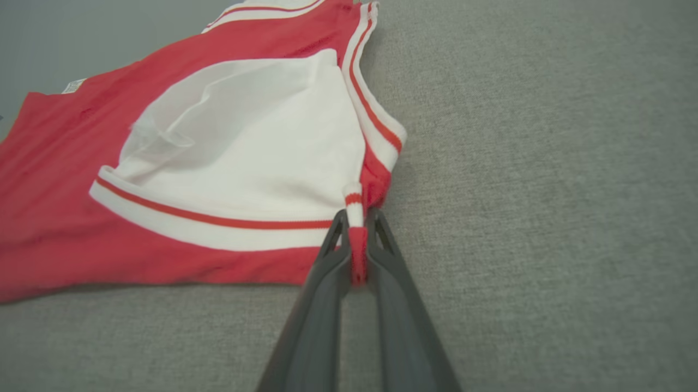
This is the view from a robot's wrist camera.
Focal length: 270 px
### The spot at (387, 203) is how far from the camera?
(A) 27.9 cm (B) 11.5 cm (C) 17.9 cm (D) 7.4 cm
B

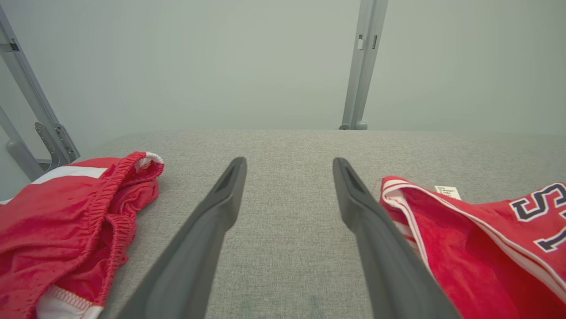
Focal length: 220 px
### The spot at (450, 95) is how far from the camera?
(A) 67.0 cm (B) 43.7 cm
A

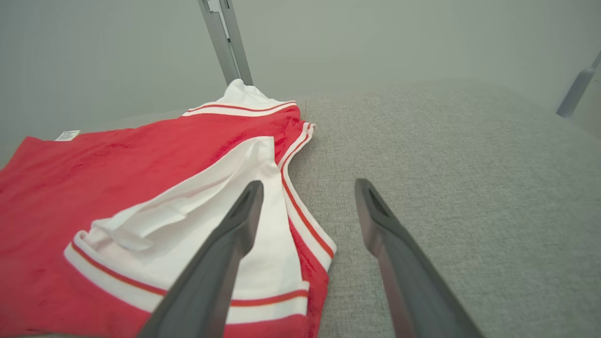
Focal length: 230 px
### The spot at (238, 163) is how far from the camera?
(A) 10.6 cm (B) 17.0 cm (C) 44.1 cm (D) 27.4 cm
B

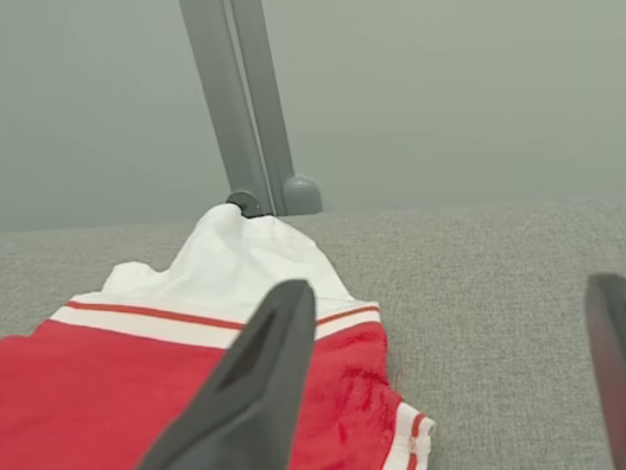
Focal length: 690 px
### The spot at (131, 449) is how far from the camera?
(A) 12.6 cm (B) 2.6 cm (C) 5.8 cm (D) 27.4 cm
D

